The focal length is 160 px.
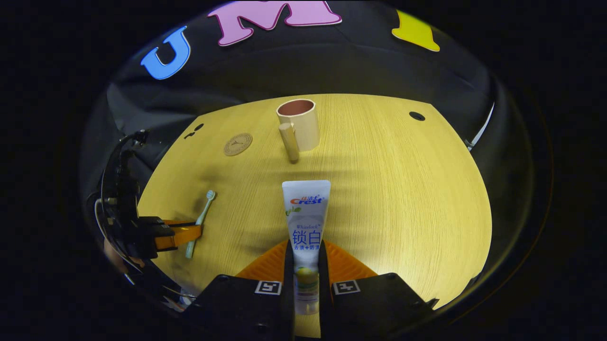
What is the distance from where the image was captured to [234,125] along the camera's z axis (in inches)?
18.23

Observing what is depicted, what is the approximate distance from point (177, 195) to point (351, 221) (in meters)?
0.453

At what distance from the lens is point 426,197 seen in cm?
20.7

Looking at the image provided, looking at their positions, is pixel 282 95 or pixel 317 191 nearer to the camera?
pixel 317 191

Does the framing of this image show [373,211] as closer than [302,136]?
Yes

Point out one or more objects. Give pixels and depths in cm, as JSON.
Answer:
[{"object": "toothbrush", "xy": [206, 207], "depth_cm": 27.3}, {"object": "white toothpaste tube", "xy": [306, 213], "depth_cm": 12.4}, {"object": "beige cup", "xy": [301, 123], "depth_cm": 26.7}]

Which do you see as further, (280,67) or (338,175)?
(280,67)

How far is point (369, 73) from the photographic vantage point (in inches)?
13.63

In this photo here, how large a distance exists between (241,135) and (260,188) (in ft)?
0.752

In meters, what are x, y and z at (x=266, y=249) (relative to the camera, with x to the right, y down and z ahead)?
(-0.060, 0.137, 0.210)

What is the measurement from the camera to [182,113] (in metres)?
0.538

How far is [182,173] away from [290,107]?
40.3cm

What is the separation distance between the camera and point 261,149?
0.354m

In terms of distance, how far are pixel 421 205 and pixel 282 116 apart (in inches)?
12.30

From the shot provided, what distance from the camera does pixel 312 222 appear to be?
123mm

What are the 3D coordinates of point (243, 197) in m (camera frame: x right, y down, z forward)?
(-0.120, 0.051, 0.279)

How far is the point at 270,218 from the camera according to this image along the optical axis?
0.243 m

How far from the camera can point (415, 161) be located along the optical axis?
25.4cm
